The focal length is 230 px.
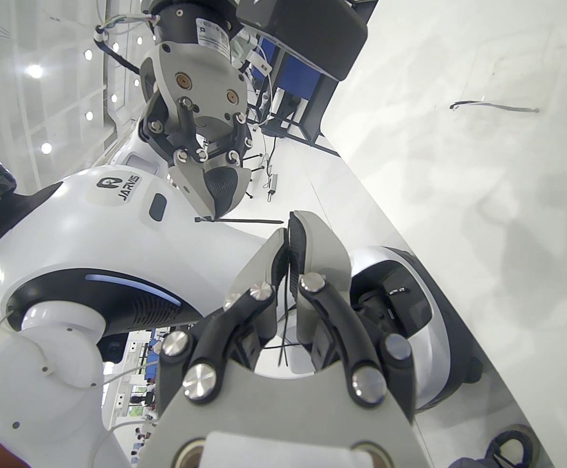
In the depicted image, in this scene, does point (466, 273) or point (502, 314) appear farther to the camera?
point (466, 273)

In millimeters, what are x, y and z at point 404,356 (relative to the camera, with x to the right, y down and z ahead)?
(36, 36, 67)

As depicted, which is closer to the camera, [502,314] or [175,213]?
[502,314]

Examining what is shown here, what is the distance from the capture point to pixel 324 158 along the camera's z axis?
1.99 metres

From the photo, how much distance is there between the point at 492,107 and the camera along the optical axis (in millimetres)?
296

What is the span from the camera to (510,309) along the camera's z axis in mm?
245

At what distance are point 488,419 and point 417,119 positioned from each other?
85.4 centimetres

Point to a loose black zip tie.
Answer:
[461,103]

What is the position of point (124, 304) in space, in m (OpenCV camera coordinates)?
(-0.232, 0.105, 0.331)

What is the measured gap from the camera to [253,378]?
0.06 metres

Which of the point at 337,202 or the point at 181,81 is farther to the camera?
the point at 337,202

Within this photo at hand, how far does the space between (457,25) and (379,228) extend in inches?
38.55

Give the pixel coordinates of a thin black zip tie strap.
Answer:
(286, 305)

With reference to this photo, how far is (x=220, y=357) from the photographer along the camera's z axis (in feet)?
0.21

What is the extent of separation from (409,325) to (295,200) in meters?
1.68

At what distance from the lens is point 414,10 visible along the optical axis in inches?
18.14

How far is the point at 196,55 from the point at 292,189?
90.08 inches

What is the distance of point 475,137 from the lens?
1.020ft

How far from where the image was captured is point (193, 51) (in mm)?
157
